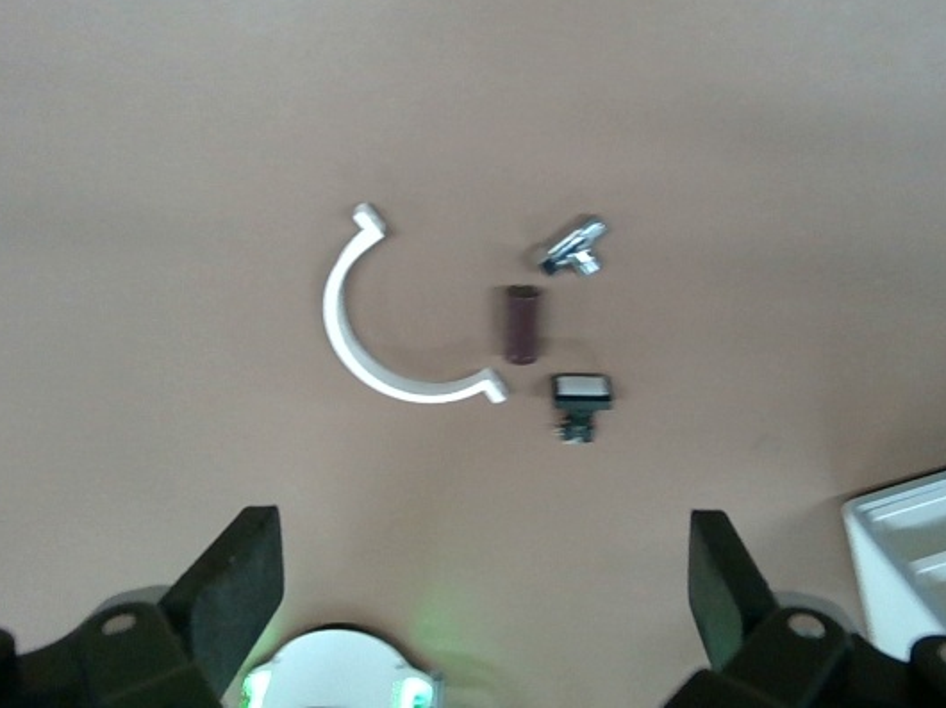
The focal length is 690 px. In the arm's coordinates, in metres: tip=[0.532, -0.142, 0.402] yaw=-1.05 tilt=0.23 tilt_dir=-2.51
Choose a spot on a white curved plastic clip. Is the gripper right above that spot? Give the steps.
White curved plastic clip: pixel (363, 364)
Where the gripper would land: (501, 204)
Error right in the image: about -0.120 m
Error up in the image: about -0.132 m
Image right, in the arm's axes = (cos(yaw), sin(yaw)) = (cos(-1.05), sin(-1.05)) = (0.498, -0.867)
Image up, in the arm's axes = (-sin(yaw), cos(yaw)) = (0.867, 0.498)
Move = error right * image right + error up * image up = -0.120 * (0.498, -0.867) + (-0.132) * (0.867, 0.498) = (-0.174, 0.038) m
New position = tip + move = (0.532, -0.142) + (-0.174, 0.038) = (0.358, -0.104) m
Distance to move = sqrt((-0.174)^2 + 0.038^2) = 0.178 m
Lined up (within 0.02 m)? 0.178 >= 0.02, so no
